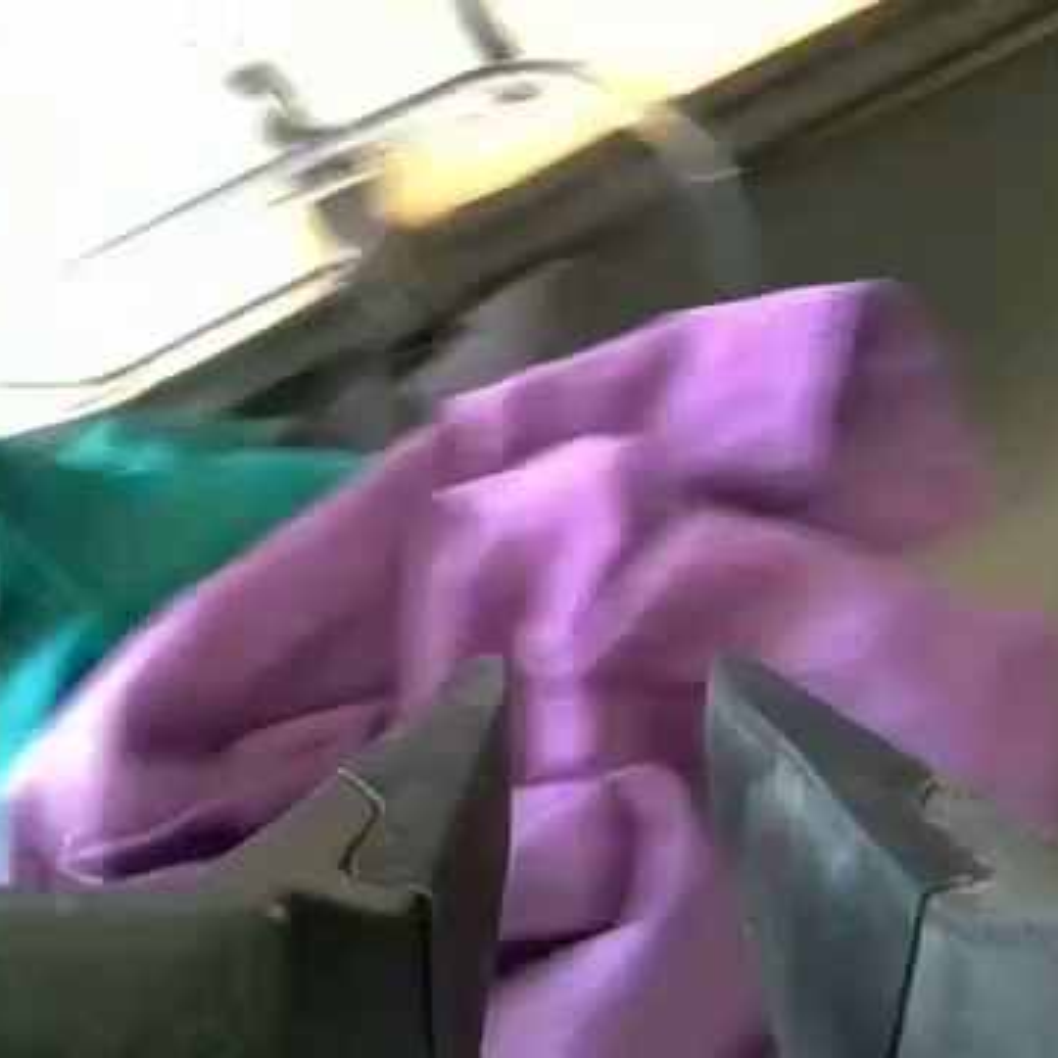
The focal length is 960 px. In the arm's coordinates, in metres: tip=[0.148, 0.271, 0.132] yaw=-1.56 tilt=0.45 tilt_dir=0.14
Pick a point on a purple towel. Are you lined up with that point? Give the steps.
Purple towel: at (777, 483)
Where the gripper would land: (609, 665)
Offset right in the picture ~ 0.026 m
Offset up in the picture ~ 0.033 m
Picture right, in the arm's axes = (cos(yaw), sin(yaw)) = (cos(-1.56), sin(-1.56)) = (0.011, -1.000)
Picture up, in the arm's axes = (-sin(yaw), cos(yaw)) = (1.000, 0.011)
Move = offset right * picture right + offset up * picture up = 0.026 * (0.011, -1.000) + 0.033 * (1.000, 0.011) = (0.033, -0.026) m
Goal = tip + move = (0.148, 0.271) + (0.033, -0.026) = (0.181, 0.245) m
Length of the move = sqrt(0.033**2 + (-0.026)**2) = 0.042 m
Lined up (within 0.02 m)? 0.042 >= 0.02, so no
